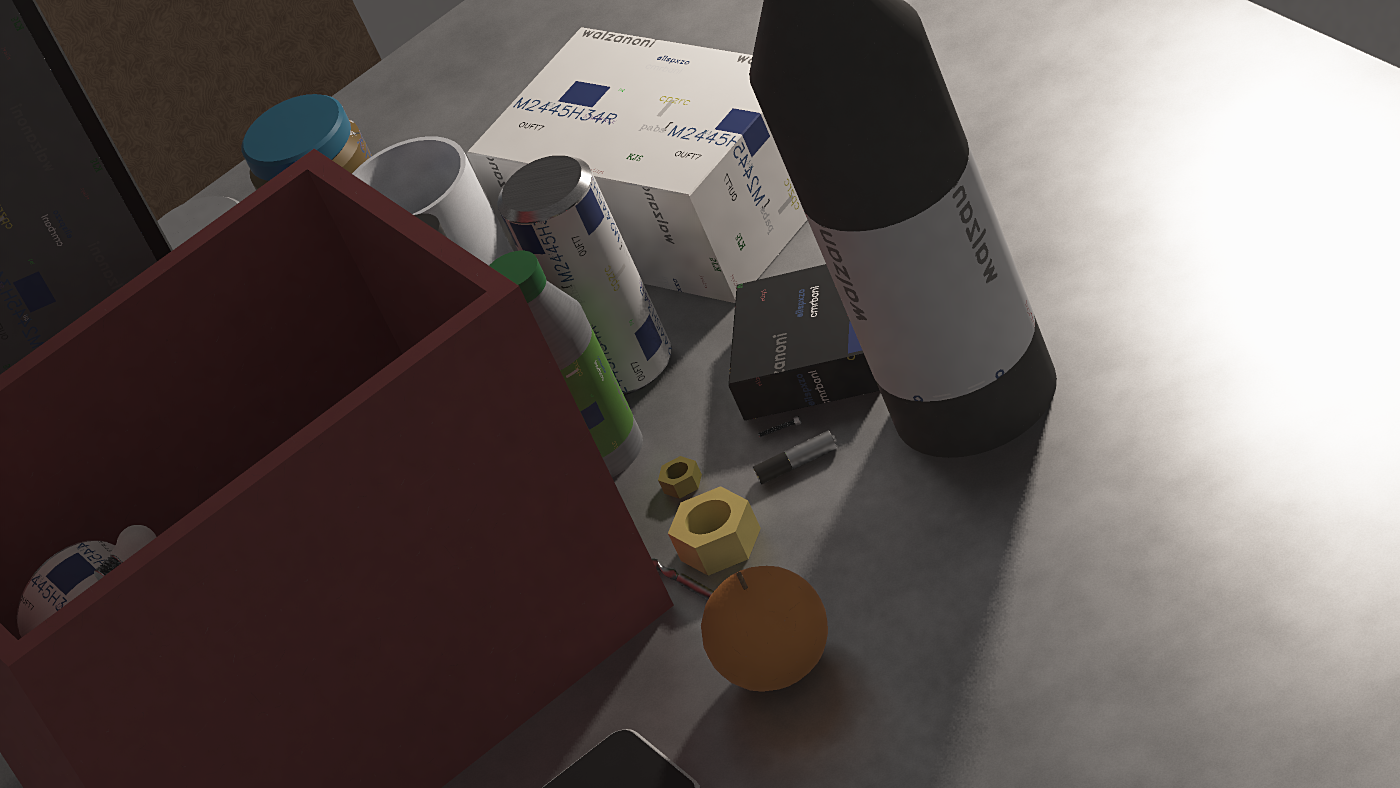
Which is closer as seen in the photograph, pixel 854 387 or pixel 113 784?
pixel 113 784

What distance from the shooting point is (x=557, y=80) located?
2.32 m

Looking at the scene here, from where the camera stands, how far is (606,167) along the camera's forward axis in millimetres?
2243

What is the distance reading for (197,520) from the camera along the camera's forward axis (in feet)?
6.21

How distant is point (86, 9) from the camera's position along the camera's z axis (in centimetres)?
401.5

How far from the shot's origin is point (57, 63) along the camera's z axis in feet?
6.77

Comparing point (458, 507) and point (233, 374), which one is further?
point (233, 374)

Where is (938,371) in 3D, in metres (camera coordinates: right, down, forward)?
(0.119, -0.011, 2.050)

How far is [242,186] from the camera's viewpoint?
98.48 inches

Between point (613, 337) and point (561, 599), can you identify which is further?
point (613, 337)

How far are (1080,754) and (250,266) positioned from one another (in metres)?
0.50

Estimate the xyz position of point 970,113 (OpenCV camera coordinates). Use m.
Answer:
(0.152, -0.158, 2.303)

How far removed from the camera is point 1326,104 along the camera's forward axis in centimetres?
220.0

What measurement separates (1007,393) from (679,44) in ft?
1.15

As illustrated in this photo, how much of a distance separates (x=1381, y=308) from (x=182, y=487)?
61.9cm

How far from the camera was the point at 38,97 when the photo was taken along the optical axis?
81.60 inches

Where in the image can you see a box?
[794, 345]

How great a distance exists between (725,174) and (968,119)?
0.536 feet
